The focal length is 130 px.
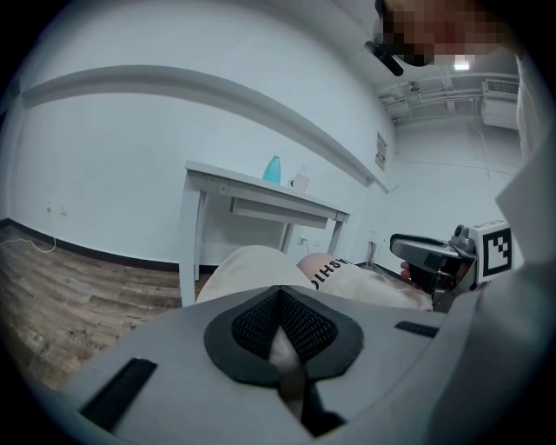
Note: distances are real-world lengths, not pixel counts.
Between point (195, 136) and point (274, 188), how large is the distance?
814 millimetres

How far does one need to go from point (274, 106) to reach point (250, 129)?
0.904ft

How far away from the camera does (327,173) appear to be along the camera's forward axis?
1.35 m

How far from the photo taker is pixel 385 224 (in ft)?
6.44

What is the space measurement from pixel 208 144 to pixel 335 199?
1403 mm

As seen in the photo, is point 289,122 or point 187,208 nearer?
point 187,208

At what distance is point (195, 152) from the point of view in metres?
0.76

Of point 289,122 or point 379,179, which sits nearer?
point 289,122

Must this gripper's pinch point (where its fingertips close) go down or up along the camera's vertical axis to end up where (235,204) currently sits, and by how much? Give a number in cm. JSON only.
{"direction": "up", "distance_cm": 11.6}

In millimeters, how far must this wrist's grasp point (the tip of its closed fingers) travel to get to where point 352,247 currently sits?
2155

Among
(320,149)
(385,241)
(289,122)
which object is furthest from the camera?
(385,241)

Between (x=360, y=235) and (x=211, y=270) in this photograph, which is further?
(x=360, y=235)

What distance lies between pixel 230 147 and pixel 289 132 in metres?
0.55

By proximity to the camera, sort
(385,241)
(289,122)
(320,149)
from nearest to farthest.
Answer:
(289,122)
(320,149)
(385,241)

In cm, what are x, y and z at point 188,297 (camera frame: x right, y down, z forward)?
(-32.6, 27.1, 37.5)

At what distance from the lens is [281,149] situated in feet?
3.46

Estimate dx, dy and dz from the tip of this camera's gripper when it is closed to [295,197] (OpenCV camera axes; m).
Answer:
(0.053, -0.149, 0.386)

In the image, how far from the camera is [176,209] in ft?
2.56

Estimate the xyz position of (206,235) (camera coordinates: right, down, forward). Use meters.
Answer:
(-0.561, 0.097, 0.919)

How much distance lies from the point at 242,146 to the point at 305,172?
1.764 ft

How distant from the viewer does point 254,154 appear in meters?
0.96

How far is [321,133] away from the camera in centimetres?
107.2

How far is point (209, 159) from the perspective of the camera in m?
0.82

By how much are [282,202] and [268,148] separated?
0.76 metres

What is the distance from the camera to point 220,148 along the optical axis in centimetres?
83.5

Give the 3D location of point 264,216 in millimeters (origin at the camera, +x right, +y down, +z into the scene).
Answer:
(-61, -22, 518)

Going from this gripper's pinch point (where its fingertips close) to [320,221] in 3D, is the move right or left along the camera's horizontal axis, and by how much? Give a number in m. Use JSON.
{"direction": "right", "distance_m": 0.207}
